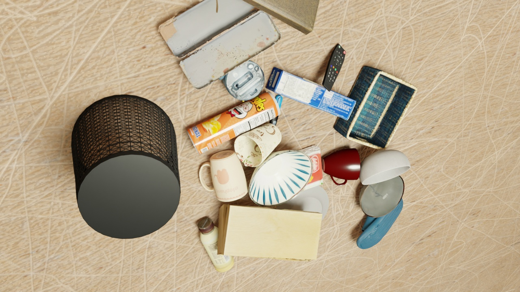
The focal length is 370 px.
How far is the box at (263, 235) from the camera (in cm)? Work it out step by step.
Opposite edges: (218, 229), (319, 237)
Actual size ≈ 25.7 cm
Size in the image = √((319 - 218)² + (237 - 229)²) = 101 px
Depth = focal length · actual size / size in the image = 370 · 25.7 / 101 = 94.1 cm
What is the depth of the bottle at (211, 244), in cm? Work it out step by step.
Opposite edges: (200, 218), (227, 270)
Actual size ≈ 15.6 cm
Size in the image = √((227 - 200)² + (270 - 218)²) = 59 px
Depth = focal length · actual size / size in the image = 370 · 15.6 / 59 = 97.8 cm
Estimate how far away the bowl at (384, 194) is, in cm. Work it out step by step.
Opposite edges: (359, 203), (403, 191)
Actual size ≈ 13.7 cm
Size in the image = √((403 - 359)² + (203 - 191)²) = 46 px
Depth = focal length · actual size / size in the image = 370 · 13.7 / 46 = 110.2 cm
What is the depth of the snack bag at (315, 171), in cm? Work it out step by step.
Opposite edges: (310, 146), (313, 187)
Actual size ≈ 11.1 cm
Size in the image = √((313 - 310)² + (187 - 146)²) = 41 px
Depth = focal length · actual size / size in the image = 370 · 11.1 / 41 = 100.2 cm
